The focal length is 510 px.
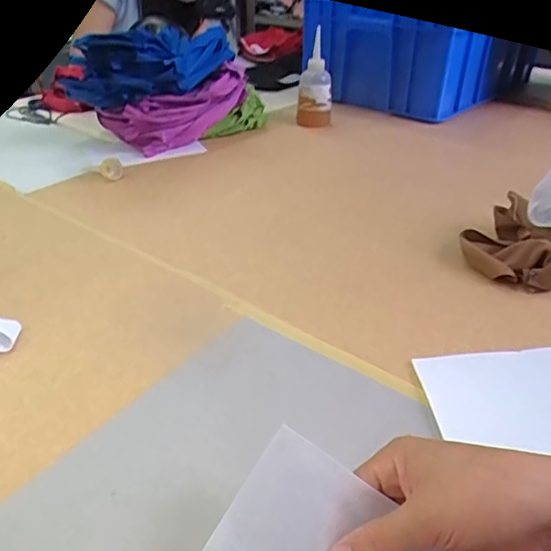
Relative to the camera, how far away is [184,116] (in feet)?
2.621

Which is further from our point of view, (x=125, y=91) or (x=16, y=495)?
(x=125, y=91)

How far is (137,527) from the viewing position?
1.025 feet

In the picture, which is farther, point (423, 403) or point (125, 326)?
point (125, 326)

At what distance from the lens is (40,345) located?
45.2 centimetres

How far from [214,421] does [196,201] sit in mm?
367

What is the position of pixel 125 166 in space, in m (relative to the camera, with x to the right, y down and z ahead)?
(-0.226, -0.164, 0.775)

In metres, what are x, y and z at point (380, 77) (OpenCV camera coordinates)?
(0.198, -0.373, 0.969)

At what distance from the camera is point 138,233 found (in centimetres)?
60.5

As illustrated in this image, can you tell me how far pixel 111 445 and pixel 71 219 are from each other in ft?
1.182

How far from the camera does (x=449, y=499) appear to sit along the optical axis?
0.251 meters

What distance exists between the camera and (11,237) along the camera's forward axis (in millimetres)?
604

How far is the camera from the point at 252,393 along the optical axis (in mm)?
405

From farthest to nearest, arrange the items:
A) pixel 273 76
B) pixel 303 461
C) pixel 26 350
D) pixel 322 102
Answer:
pixel 273 76, pixel 322 102, pixel 26 350, pixel 303 461

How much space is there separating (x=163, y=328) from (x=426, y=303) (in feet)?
0.814

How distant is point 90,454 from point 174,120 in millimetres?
572

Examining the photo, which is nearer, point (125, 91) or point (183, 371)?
point (183, 371)

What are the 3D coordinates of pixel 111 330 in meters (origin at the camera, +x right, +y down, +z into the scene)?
(-0.150, 0.050, 0.468)

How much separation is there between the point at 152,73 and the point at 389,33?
1.455ft

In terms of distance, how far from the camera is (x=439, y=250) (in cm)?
57.5

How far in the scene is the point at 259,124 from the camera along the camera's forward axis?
35.61 inches

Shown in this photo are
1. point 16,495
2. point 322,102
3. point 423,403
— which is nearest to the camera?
point 16,495

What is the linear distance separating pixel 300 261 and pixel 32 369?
280mm
